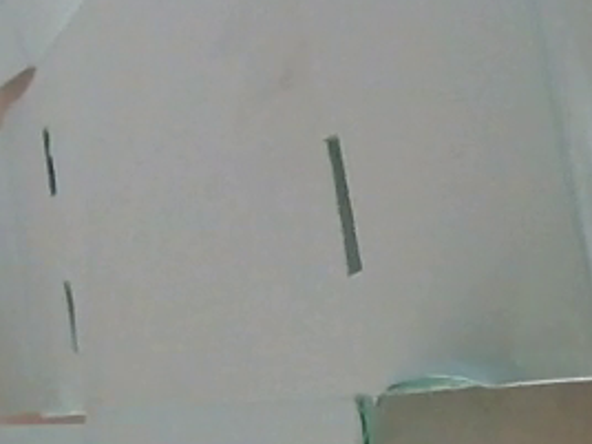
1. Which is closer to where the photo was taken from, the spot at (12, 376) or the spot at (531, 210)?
The spot at (531, 210)
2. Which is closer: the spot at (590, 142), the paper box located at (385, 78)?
The spot at (590, 142)
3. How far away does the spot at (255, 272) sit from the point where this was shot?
16.9 centimeters
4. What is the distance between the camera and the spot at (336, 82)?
13.7 centimeters
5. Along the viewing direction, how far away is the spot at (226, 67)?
16.6 centimeters
